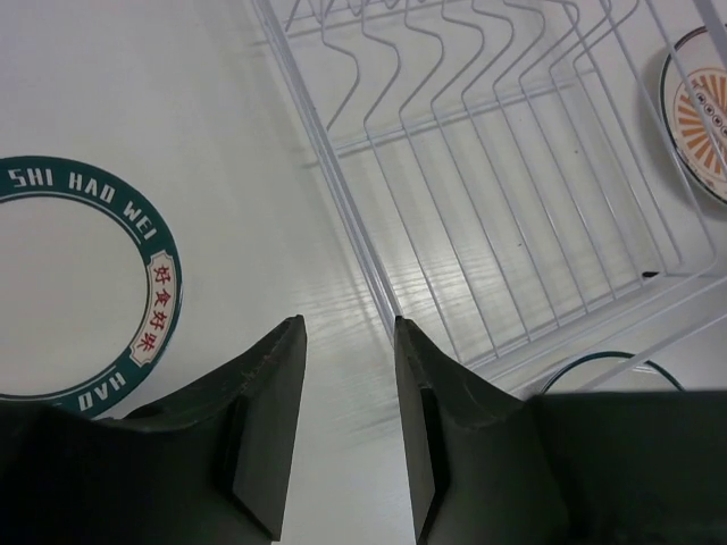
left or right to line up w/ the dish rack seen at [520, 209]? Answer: Right.
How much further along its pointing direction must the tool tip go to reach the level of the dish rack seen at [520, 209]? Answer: 21 centimeters.
